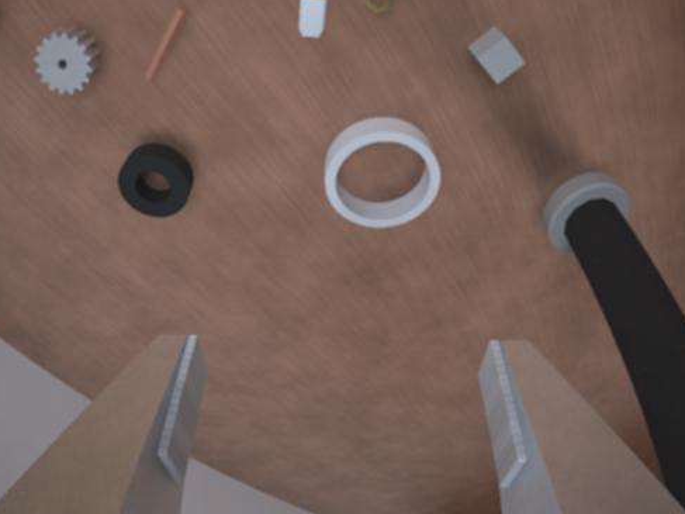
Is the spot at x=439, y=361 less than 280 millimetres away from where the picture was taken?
Nope
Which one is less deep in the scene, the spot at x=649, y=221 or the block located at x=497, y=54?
The block located at x=497, y=54
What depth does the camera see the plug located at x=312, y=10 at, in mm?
296 millimetres
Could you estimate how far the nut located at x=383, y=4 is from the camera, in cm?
29.5 centimetres
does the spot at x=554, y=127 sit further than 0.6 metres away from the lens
Nope
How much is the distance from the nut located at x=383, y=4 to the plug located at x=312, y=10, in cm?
4.8 centimetres
